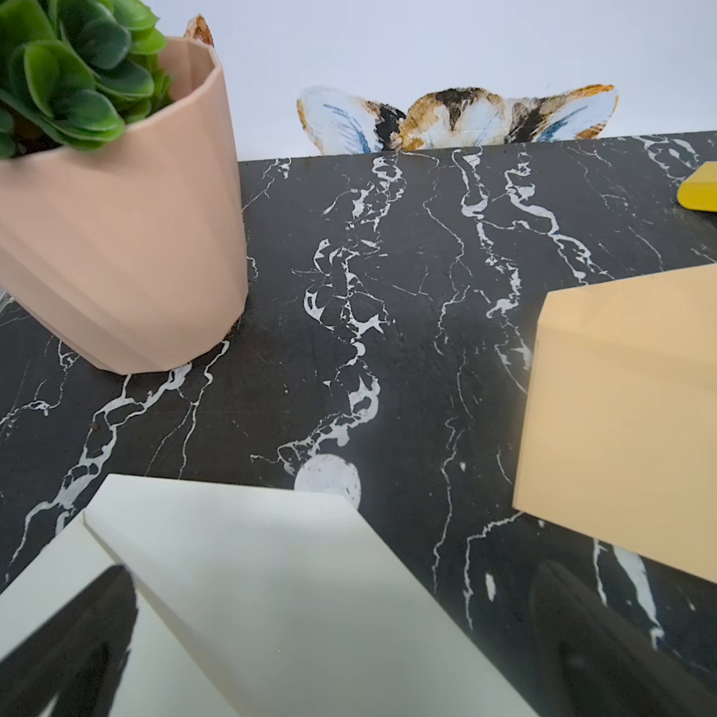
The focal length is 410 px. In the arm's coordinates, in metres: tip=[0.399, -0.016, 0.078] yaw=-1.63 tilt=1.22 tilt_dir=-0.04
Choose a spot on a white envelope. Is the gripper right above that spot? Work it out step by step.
White envelope: pixel (289, 629)
Spot straight below the gripper: (347, 646)
Error right in the picture ≈ -0.020 m
Error up in the picture ≈ 0.005 m
Picture right, in the arm's axes = (cos(yaw), sin(yaw)) = (cos(-1.63), sin(-1.63)) = (-0.059, -0.998)
Picture up, in the arm's axes = (-sin(yaw), cos(yaw)) = (0.998, -0.059)
Move = error right × picture right + error up × picture up = -0.020 × (-0.059, -0.998) + 0.005 × (0.998, -0.059) = (0.006, 0.020) m
Goal = tip + move = (0.399, -0.016) + (0.006, 0.020) = (0.405, 0.004) m
Distance to move = √(0.006² + 0.020²) = 0.021 m
Lined up (within 0.02 m)? 0.021 ≥ 0.02, so no
